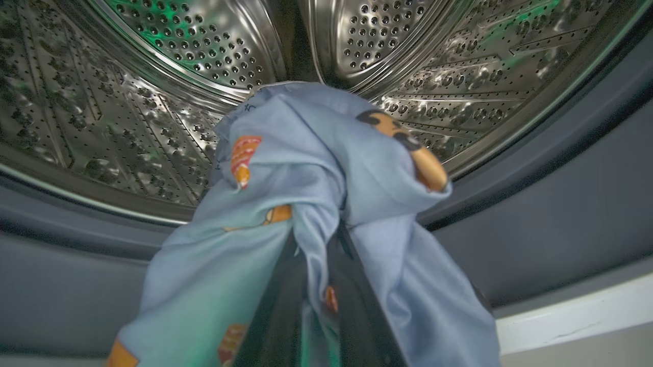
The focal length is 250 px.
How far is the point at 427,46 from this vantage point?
32.7 cm

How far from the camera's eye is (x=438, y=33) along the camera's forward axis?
0.32 m

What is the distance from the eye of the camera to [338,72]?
1.196ft

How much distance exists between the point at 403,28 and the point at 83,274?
0.40 metres

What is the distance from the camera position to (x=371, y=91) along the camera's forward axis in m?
0.38

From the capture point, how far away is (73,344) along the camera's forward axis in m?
0.10

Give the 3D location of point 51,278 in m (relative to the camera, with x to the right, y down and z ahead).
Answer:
(-0.134, 0.049, 0.114)

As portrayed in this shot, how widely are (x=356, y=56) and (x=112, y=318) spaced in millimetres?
370

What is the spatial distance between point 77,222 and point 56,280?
0.113ft

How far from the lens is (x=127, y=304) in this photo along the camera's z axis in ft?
0.43

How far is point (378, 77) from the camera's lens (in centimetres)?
36.8

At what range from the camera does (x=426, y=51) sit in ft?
1.08

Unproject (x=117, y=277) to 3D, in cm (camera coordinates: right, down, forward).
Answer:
(-11.7, 5.5, 13.6)

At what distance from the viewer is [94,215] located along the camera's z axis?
147 millimetres

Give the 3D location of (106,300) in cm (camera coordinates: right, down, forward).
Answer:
(-11.4, 6.4, 12.6)
